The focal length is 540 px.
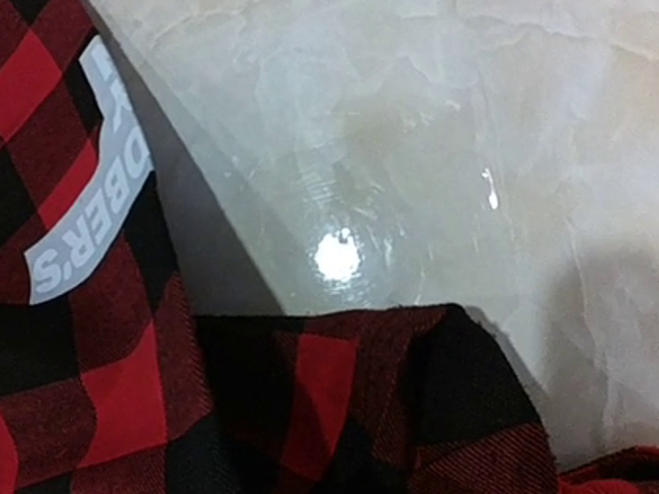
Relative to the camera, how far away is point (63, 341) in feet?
0.50

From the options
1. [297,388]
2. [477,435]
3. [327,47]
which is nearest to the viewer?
[477,435]

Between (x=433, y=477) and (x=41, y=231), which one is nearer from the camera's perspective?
(x=433, y=477)

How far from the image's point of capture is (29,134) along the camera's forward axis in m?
0.18

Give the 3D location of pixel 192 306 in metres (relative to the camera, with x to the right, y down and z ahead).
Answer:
(-0.042, 0.018, 0.161)

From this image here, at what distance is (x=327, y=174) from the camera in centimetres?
15.4

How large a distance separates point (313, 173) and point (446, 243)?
0.04 metres

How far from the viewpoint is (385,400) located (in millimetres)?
123

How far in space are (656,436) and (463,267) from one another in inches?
2.95

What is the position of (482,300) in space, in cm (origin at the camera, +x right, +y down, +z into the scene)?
(4.1, 1.4, 14.0)

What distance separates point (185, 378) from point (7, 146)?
0.426 feet

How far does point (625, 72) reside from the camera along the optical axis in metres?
0.14

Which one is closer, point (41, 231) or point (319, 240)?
point (319, 240)

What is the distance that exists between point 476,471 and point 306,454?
0.04 m

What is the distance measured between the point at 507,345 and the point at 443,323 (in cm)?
2.5

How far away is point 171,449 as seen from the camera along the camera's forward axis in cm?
12.7

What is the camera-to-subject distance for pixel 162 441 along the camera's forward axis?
13.0cm

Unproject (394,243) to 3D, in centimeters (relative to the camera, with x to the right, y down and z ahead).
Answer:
(1.8, -0.1, 14.7)

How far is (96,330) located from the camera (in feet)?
0.49

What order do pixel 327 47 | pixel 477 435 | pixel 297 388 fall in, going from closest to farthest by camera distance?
pixel 477 435 → pixel 297 388 → pixel 327 47

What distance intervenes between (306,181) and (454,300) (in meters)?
0.05

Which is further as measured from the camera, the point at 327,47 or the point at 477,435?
the point at 327,47

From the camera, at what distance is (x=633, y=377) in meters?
0.13
